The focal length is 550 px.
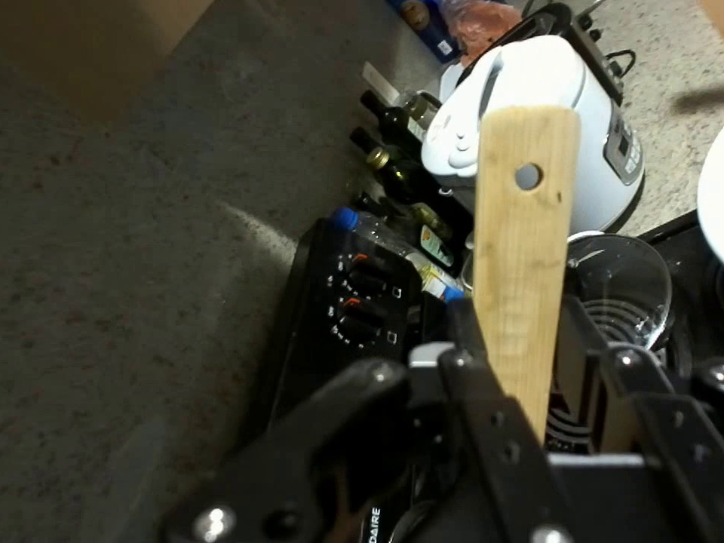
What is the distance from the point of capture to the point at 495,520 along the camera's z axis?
0.239 feet

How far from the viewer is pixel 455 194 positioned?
77.8 centimetres

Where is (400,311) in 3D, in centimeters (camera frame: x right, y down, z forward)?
(4.9, 5.1, 70.0)

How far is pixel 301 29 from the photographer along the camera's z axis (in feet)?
3.58

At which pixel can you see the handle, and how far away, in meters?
(527, 248), 0.146 meters

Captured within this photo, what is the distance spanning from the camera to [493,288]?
15.1cm

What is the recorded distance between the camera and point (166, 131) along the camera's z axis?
0.74 m

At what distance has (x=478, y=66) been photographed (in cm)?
80.3

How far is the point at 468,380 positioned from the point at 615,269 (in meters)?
0.62

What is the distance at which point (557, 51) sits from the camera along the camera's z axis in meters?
0.71

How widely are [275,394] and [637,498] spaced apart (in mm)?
507

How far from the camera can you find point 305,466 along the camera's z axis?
0.304 feet

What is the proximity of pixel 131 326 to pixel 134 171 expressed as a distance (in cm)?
19.6

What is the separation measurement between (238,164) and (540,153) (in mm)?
711

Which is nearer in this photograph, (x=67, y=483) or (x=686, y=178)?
(x=67, y=483)

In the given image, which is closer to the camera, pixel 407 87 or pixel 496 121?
pixel 496 121

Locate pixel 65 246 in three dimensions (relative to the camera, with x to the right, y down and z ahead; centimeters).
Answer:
(-29.3, -2.5, 57.9)

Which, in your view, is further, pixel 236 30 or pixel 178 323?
pixel 236 30
